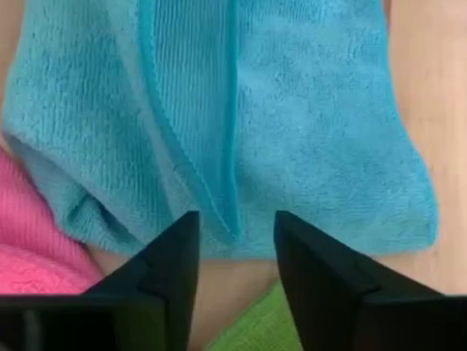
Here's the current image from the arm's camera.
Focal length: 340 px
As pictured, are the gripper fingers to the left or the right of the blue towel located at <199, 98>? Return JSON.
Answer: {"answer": "right"}
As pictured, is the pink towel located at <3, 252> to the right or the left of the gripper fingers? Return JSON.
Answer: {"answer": "left"}
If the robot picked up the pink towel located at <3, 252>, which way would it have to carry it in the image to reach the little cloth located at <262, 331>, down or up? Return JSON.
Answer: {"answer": "down"}
